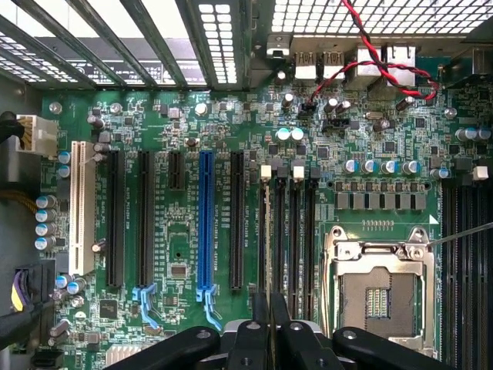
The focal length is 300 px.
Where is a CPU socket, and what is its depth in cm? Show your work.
Position in the image: (377, 289)
Edges: (323, 290), (434, 291)
Span in pixels = √((434 - 323)² + (291 - 290)²) = 111 px
True span ≈ 7.6 cm
Distance from the camera = focal length × true span / span in pixels = 300 × 7.6 / 111 = 20.5 cm
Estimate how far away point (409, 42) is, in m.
0.176
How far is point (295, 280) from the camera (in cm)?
20.4
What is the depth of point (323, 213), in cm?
20.6
